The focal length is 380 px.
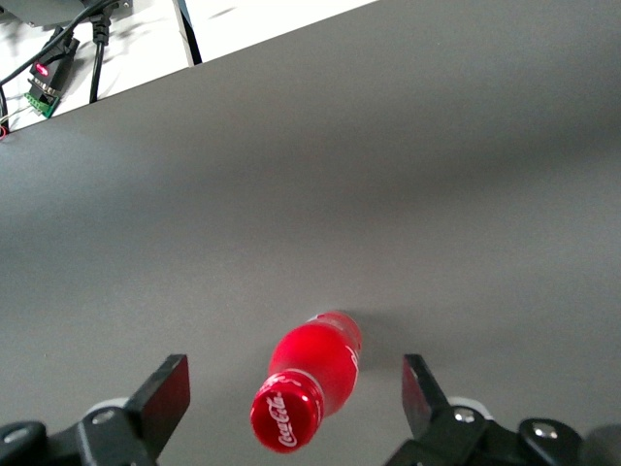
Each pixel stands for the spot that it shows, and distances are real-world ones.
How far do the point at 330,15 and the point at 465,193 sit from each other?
21.9cm

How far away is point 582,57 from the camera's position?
0.320 m

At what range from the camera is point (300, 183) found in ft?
1.115

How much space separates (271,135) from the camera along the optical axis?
35.0 centimetres

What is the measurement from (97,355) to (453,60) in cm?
42.5

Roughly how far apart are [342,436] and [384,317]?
0.104 metres

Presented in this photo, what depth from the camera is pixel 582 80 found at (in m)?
0.318

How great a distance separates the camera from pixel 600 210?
11.91 inches

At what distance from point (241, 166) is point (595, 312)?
0.322 m

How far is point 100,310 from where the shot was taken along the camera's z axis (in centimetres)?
35.0

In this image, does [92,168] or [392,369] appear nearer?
[392,369]

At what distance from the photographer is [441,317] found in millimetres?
309

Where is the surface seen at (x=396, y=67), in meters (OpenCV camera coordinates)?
(0.075, -0.153, 0.342)

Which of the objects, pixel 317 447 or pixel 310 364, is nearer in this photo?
pixel 310 364

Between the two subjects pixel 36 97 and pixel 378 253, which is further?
pixel 36 97

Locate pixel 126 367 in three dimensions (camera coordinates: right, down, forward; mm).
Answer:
(-172, 123, 339)

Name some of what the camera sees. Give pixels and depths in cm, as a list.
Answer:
- upright coke bottle (316,376): 17.4 cm

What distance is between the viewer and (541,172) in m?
0.312
